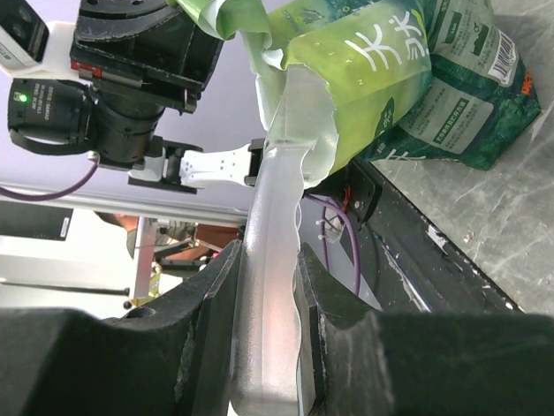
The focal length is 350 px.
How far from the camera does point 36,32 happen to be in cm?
25.6

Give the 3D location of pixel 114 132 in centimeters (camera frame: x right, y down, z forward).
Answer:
(-15.8, -7.3, 33.7)

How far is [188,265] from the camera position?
1.445 meters

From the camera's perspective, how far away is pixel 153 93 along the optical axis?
28.6 cm

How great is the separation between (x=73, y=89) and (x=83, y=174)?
1.565 ft

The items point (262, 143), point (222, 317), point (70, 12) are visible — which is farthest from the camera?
point (70, 12)

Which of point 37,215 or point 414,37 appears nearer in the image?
point 414,37

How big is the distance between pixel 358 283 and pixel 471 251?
17.1cm

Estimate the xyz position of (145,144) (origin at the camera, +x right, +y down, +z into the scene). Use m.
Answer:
(-0.140, -0.068, 0.370)

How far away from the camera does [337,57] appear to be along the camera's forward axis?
0.658ft

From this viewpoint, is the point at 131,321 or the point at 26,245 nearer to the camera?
the point at 131,321

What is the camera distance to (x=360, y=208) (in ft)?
1.544

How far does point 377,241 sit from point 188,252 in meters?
1.145

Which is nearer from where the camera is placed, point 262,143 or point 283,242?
point 283,242

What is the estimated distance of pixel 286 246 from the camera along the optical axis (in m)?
0.136

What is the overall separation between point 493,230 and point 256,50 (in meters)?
0.224

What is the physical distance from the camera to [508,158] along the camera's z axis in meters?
0.265

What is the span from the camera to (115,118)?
32.3 centimetres

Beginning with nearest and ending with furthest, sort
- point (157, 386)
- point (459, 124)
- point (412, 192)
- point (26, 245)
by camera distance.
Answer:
point (157, 386) < point (459, 124) < point (412, 192) < point (26, 245)

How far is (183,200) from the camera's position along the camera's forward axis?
0.814 meters

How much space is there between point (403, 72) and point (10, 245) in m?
3.451

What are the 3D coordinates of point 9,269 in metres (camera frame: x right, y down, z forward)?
(-2.220, 0.513, 2.888)

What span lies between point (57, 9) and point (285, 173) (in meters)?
0.676
